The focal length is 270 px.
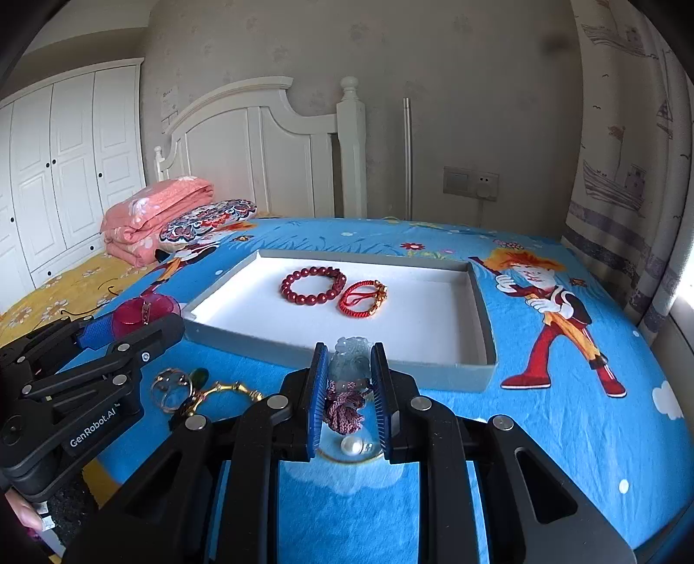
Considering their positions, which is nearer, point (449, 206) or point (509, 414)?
point (509, 414)

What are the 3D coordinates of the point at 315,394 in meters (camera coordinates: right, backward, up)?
(-0.011, -0.080, -0.034)

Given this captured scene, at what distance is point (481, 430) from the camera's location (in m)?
0.064

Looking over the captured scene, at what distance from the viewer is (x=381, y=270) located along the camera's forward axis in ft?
1.087

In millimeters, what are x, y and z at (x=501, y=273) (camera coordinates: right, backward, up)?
(221, -344, 20)

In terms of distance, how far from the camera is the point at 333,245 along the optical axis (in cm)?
45.3

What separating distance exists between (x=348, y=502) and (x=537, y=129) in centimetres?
91.7

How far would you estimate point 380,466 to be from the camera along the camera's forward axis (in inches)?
5.50

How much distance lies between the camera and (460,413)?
0.167 m

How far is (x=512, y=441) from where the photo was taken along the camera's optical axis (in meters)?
0.051

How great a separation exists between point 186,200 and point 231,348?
45.72 inches

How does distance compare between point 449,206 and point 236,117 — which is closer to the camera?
point 449,206

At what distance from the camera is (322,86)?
2.530 feet

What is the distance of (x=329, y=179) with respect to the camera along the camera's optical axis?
0.896 m

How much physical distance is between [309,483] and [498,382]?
0.163 m

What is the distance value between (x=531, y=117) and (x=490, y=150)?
18.8cm

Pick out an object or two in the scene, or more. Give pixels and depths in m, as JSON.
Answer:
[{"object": "pale jade pendant", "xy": [349, 362], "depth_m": 0.117}]

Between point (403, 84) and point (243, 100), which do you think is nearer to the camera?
point (403, 84)
